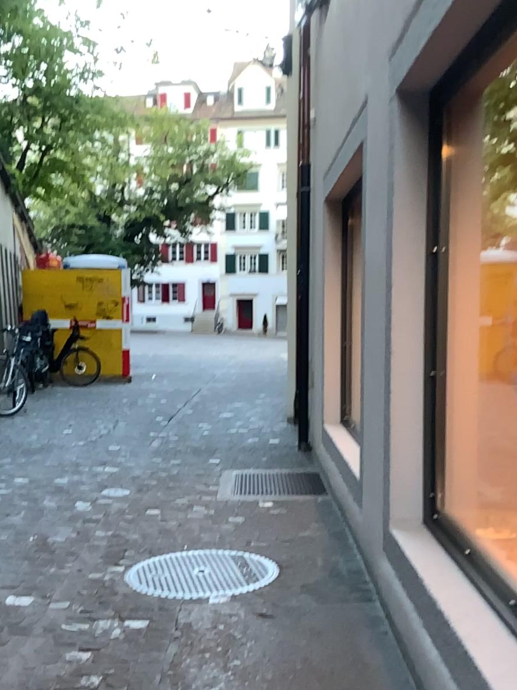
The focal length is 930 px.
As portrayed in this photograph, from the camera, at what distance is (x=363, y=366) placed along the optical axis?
437 cm

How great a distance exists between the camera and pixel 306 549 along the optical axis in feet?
15.4

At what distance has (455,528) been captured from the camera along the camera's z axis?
3561 mm

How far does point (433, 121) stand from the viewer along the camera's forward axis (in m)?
3.59

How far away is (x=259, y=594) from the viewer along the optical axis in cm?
400

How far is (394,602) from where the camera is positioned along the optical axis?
3.50 m

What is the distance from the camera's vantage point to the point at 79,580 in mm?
4168

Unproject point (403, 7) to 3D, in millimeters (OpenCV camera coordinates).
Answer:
(494, -1155, 3263)

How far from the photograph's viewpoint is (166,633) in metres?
3.51

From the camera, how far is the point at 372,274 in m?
4.19
